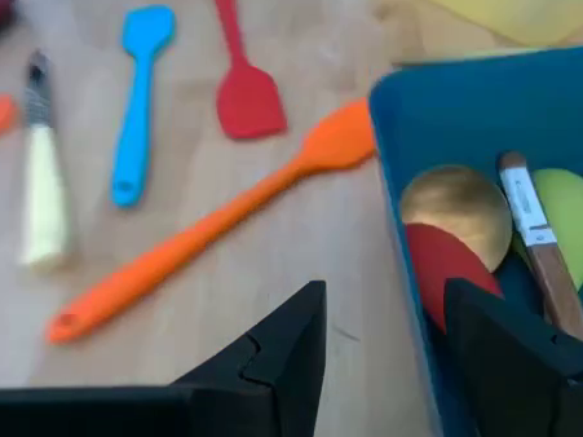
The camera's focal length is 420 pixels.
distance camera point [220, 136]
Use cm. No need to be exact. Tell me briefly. Point [220, 136] sits about 26cm away.
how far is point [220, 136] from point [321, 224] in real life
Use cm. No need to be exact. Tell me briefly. Looks like 9cm.
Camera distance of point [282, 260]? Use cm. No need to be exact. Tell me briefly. Depth: 20cm.
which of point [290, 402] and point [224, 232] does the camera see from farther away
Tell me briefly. Point [224, 232] is more distant.
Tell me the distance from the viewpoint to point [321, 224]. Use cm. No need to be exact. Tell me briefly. It's 21cm away.
